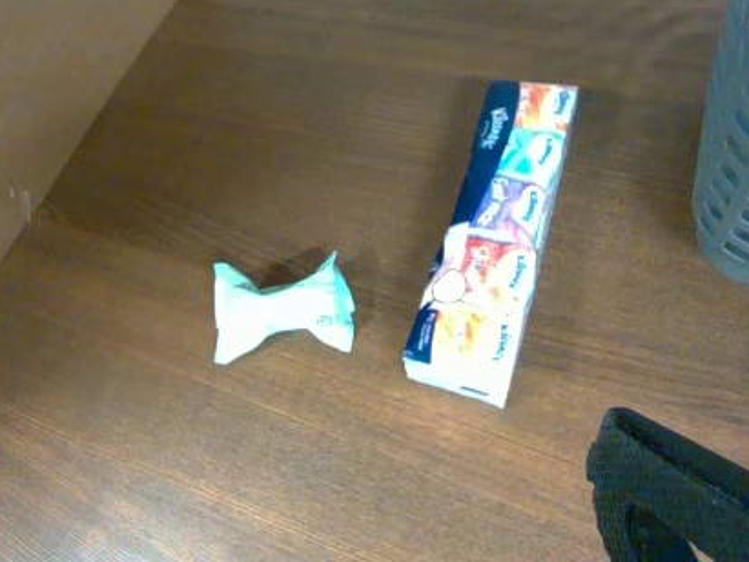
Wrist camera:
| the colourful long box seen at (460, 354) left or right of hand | right |
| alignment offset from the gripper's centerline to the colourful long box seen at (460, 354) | right: 10.5cm; down: 17.9cm |
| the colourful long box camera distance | 40.5cm |
